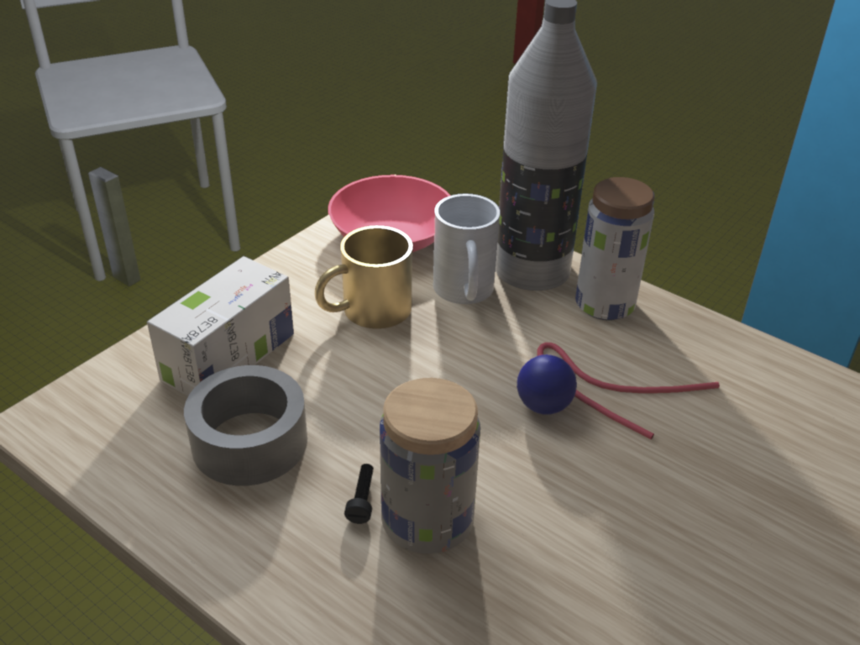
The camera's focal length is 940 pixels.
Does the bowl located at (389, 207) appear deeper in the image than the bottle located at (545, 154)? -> Yes.
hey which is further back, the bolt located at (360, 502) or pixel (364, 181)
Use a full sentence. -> Between the bolt located at (360, 502) and pixel (364, 181), the one lying at greater depth is pixel (364, 181).
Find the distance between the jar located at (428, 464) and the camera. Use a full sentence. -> The depth of the jar located at (428, 464) is 70.1 cm.
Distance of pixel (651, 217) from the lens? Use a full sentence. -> The distance between the lens and pixel (651, 217) is 94.7 cm.
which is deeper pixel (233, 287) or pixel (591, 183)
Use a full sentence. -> Out of pixel (233, 287) and pixel (591, 183), the one further from the camera is pixel (591, 183).
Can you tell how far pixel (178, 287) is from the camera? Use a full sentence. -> The estimated depth of pixel (178, 287) from the camera is 258.0 cm.
